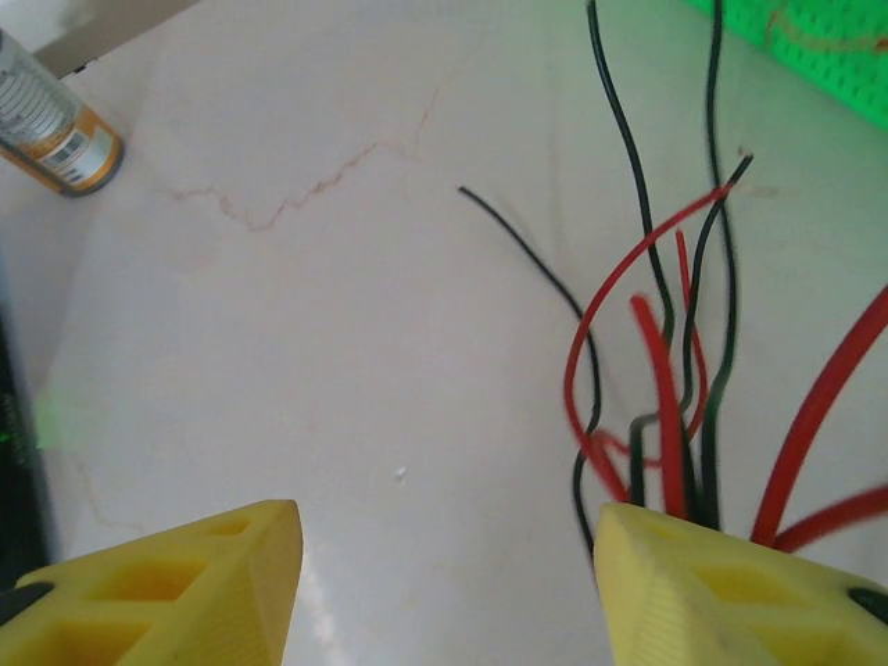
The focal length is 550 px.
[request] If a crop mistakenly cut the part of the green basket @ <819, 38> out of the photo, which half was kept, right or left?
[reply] left
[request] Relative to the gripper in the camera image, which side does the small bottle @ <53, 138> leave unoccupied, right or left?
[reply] right
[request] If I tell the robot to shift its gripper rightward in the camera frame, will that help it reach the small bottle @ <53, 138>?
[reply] no
